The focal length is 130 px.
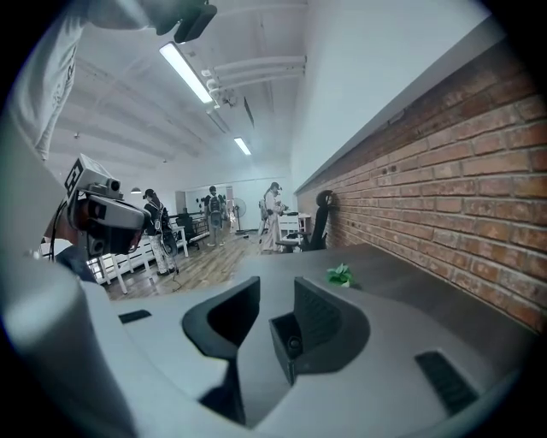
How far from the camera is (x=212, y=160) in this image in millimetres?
4453

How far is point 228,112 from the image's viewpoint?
2031 mm

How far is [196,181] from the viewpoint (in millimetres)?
4569

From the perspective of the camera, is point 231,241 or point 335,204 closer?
point 335,204

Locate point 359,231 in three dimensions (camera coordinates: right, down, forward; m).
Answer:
(0.645, 0.126, 0.898)

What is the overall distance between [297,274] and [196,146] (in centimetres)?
537.7

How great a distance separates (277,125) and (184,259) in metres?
4.06

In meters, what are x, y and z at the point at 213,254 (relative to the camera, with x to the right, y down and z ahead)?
(-1.517, 0.950, 2.878)

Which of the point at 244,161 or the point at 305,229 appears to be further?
the point at 244,161

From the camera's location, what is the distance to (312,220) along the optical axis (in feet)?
8.37

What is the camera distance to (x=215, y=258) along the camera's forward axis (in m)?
2.60

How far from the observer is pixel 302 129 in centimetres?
195.7

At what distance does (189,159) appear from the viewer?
4.39 metres

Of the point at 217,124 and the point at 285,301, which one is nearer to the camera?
the point at 285,301

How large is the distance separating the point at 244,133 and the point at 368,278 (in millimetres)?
3775

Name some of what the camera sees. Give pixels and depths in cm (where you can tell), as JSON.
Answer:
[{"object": "pen holder", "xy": [282, 329]}, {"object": "small green plant", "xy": [340, 275], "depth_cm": 36.0}]

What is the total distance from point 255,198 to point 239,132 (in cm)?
239.3

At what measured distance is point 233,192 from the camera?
4.72 metres
